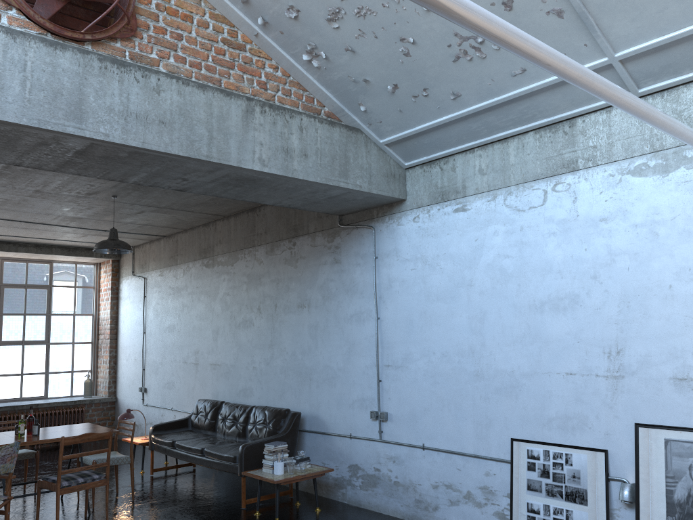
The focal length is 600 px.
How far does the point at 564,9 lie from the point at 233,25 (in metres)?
2.87

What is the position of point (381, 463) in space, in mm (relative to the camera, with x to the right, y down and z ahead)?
(387, 2258, 6664)

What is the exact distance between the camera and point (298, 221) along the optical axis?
8129 millimetres

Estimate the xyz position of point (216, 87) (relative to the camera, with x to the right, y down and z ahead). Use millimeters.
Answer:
(-1116, -1483, 5169)

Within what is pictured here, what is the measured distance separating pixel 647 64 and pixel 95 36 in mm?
4191

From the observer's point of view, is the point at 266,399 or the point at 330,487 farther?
the point at 266,399

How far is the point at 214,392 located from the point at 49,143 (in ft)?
19.1

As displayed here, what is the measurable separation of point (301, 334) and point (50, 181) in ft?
11.9

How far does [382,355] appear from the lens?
676 centimetres

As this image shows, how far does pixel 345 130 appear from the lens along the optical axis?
614 cm

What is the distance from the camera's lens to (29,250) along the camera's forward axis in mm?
11631

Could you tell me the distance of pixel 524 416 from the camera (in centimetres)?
538

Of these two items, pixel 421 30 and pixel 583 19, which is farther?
pixel 421 30

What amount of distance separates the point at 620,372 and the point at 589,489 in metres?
0.98

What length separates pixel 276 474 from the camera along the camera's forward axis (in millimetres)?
6566

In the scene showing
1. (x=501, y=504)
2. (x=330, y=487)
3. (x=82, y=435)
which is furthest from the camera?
(x=330, y=487)

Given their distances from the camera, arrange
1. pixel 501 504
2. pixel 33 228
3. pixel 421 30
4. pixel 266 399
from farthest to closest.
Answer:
1. pixel 33 228
2. pixel 266 399
3. pixel 501 504
4. pixel 421 30

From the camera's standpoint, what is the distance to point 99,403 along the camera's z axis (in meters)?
12.3

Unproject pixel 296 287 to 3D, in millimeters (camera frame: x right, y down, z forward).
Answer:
(-667, 368, 8050)

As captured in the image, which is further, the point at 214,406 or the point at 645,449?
the point at 214,406

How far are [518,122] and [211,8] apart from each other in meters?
2.95

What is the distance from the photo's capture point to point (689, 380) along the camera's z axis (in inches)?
173

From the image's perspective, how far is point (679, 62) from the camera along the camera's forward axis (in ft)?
14.5
